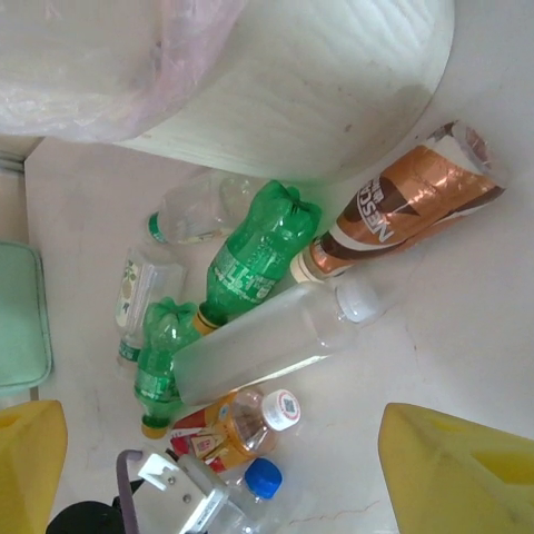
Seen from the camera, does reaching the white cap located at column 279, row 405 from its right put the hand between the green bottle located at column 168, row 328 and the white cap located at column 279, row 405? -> no
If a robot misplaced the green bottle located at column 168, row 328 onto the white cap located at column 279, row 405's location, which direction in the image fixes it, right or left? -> left
